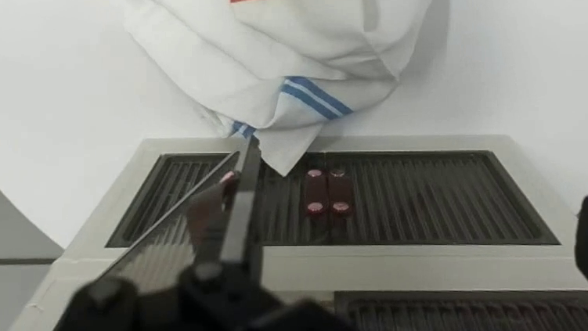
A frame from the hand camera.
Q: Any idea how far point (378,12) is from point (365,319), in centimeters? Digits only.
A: 32.6
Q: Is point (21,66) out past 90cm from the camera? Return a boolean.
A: False
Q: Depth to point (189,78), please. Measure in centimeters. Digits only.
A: 64.0
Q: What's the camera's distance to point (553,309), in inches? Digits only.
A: 16.4
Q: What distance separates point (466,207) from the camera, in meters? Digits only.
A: 0.560
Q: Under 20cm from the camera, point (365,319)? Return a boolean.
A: False
